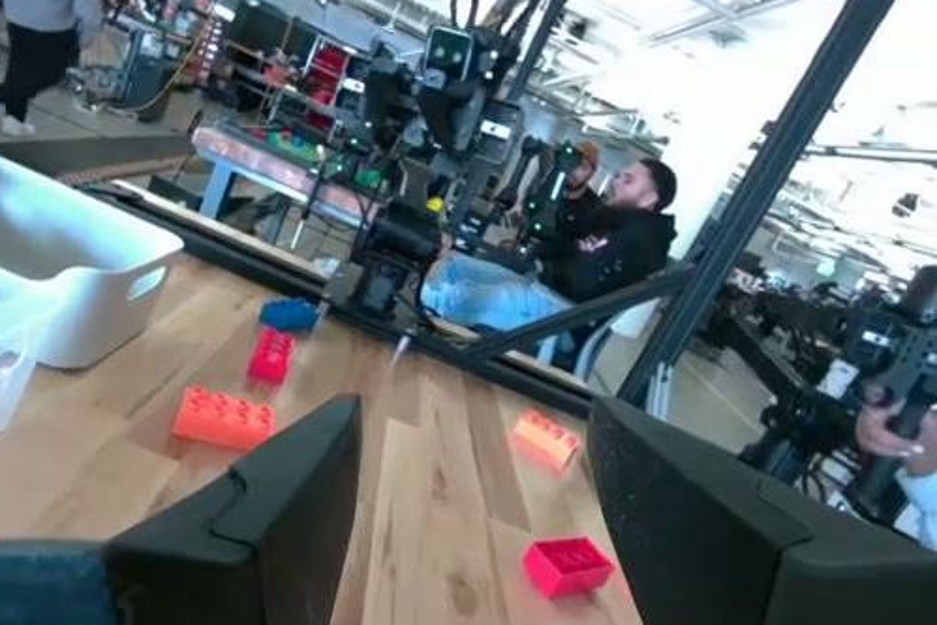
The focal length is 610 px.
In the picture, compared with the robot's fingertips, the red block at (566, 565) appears lower.
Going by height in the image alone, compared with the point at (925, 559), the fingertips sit higher.
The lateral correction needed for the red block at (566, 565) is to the right.
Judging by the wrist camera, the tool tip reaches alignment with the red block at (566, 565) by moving down.
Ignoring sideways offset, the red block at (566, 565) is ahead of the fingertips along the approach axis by 25 centimetres.
